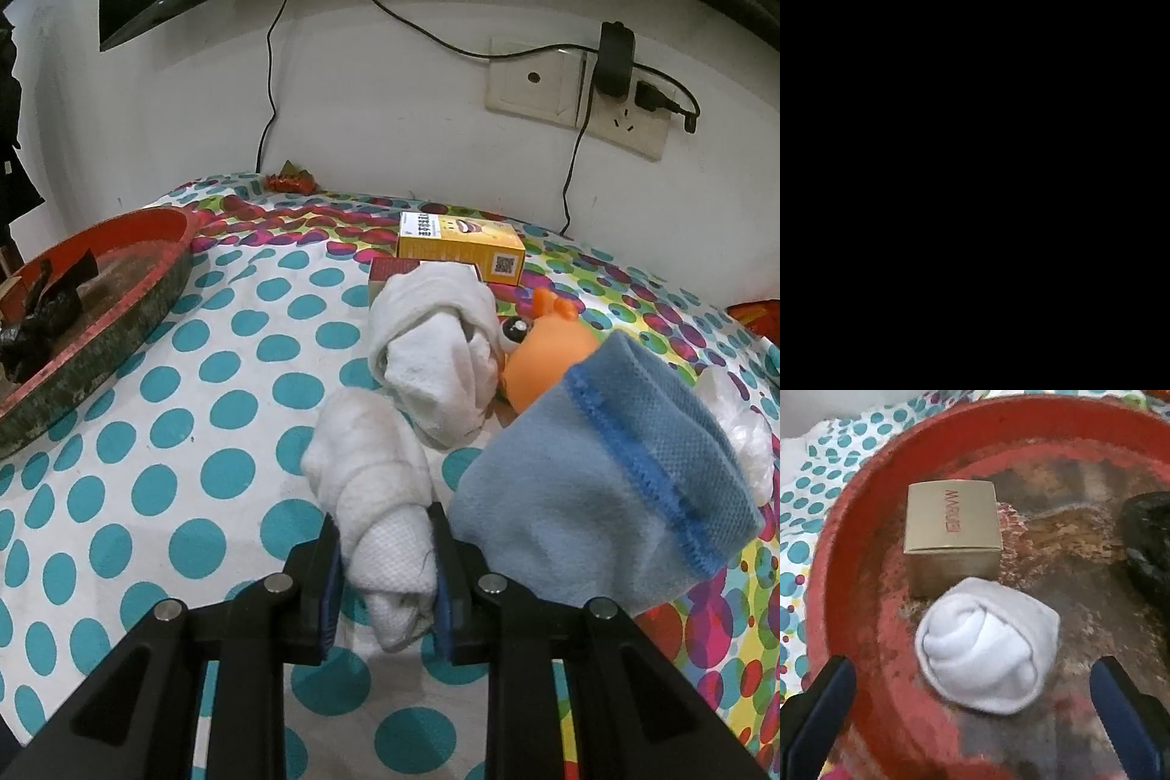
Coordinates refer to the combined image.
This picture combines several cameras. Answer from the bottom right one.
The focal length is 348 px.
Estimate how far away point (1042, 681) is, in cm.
12.9
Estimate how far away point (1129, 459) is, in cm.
26.5
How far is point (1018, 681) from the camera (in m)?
0.13
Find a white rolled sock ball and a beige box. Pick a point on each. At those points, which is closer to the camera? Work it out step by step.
White rolled sock ball: pixel (989, 644), depth ≈ 12.4 cm
Beige box: pixel (952, 523), depth ≈ 15.7 cm
Depths: 12.4 < 15.7
Answer: white rolled sock ball
